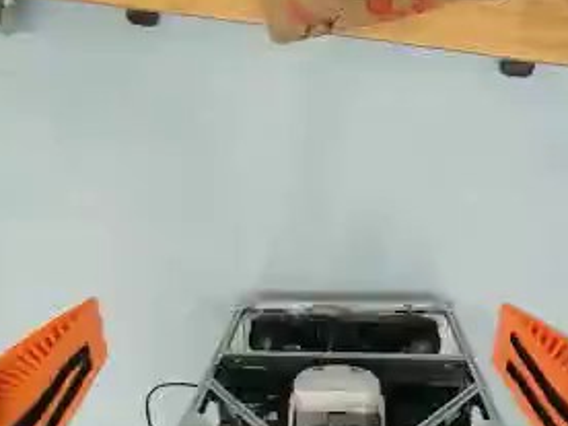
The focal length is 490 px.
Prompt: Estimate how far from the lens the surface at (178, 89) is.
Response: 121.2 cm

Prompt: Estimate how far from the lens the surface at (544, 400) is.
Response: 14.3 cm

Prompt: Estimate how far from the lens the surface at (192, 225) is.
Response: 130.8 cm

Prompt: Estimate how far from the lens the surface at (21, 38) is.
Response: 121.6 cm

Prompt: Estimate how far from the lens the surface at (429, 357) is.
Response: 97.8 cm

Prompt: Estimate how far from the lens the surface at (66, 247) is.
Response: 136.4 cm

